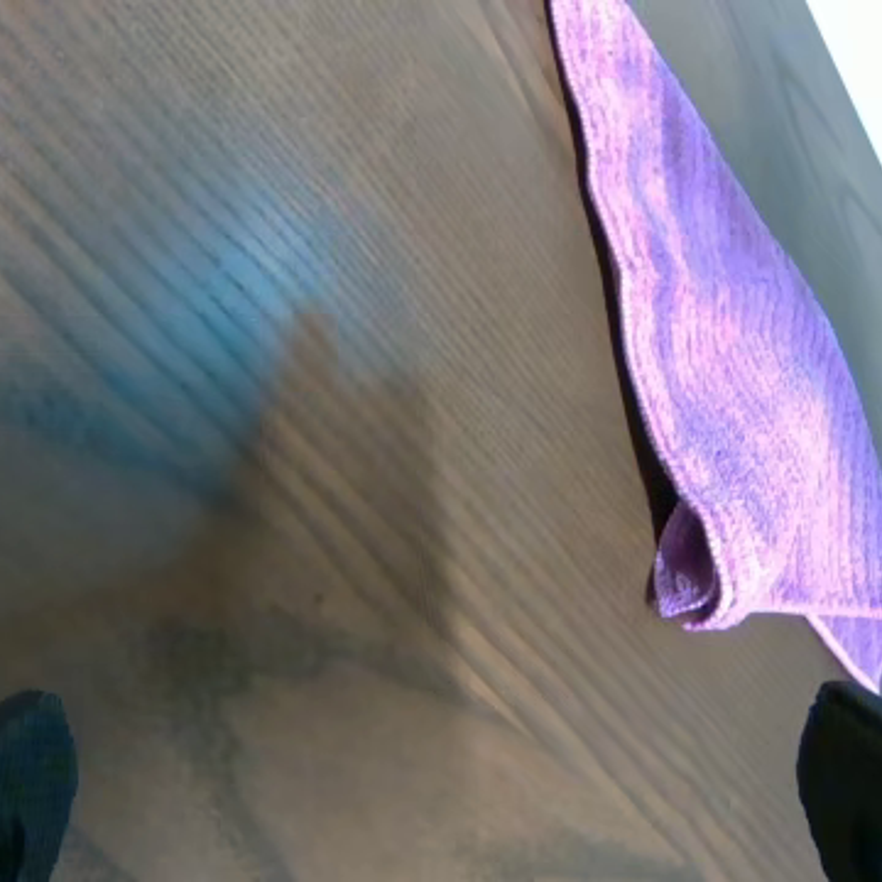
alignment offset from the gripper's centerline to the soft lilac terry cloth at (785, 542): 0.144 m to the right and 0.102 m down
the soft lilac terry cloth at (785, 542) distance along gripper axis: 0.197 m
